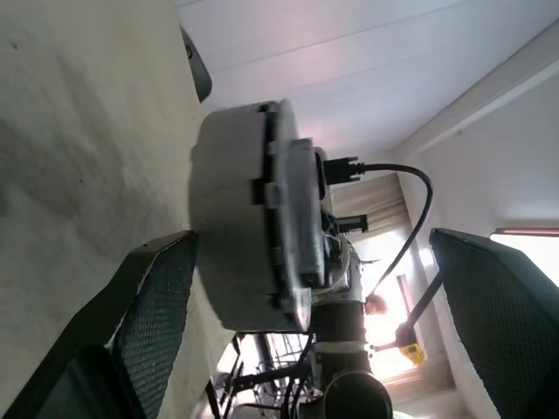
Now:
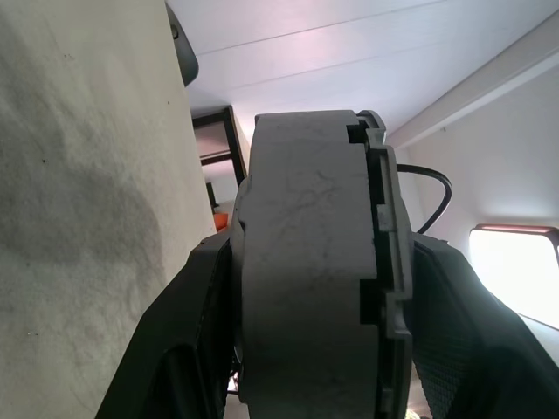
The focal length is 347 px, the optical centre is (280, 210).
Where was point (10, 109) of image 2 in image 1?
[54, 136]
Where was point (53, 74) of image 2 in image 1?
[87, 102]
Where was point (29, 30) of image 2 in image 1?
[66, 64]
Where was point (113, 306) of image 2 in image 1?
hidden
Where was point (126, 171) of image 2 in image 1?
[150, 187]
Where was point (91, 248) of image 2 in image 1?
[123, 259]
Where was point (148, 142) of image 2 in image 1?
[168, 159]
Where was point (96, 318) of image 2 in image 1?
hidden
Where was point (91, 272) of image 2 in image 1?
hidden
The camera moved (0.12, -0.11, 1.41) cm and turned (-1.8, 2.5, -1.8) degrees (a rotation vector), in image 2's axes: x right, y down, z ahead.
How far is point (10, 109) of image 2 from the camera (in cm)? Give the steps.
Match in image 1: (54, 136)
Lens distortion: too large to triangulate
Depth ~ 16.9 cm
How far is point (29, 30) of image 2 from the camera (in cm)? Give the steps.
Match in image 1: (66, 64)
Lens distortion: too large to triangulate
Depth ~ 20.0 cm
